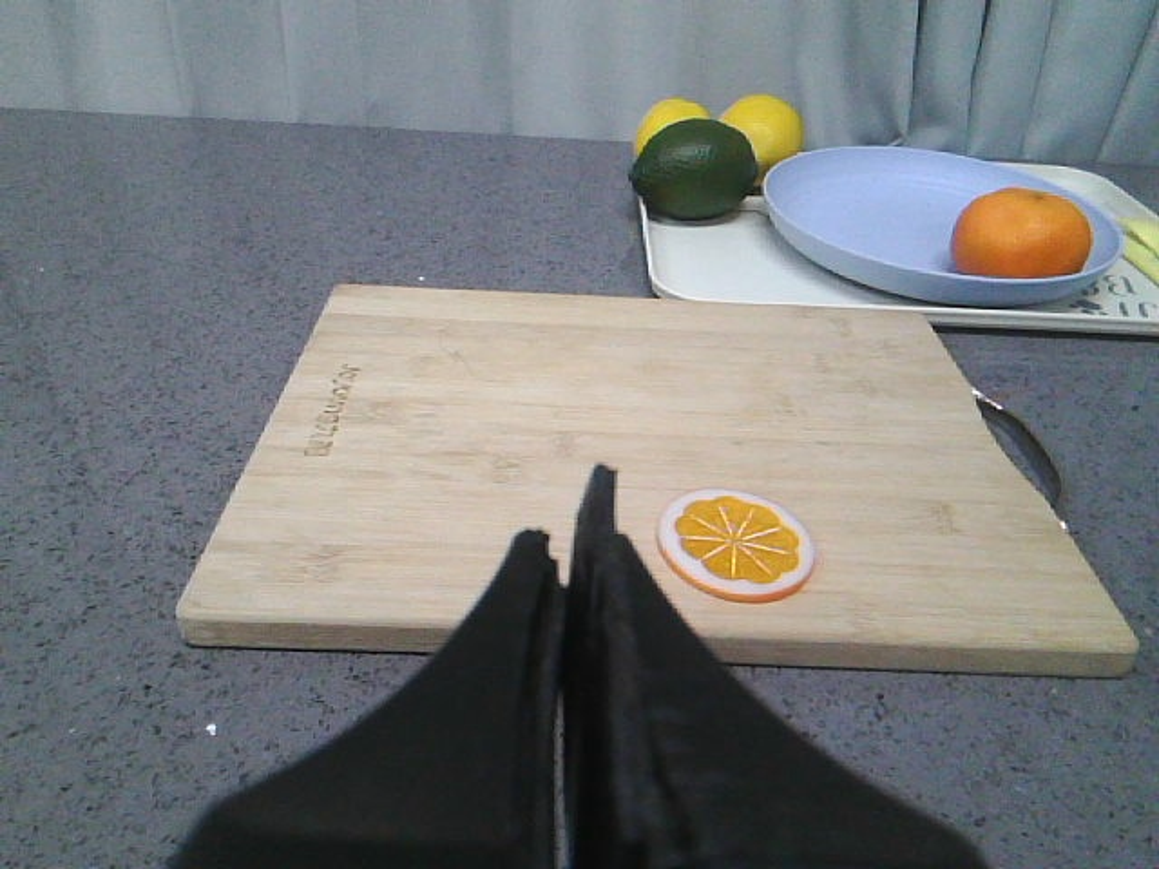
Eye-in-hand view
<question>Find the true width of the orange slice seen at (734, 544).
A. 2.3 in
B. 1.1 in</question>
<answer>A. 2.3 in</answer>
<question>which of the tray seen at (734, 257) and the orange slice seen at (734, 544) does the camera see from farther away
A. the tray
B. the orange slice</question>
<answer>A. the tray</answer>
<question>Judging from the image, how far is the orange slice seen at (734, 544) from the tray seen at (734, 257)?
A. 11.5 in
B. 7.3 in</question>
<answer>A. 11.5 in</answer>
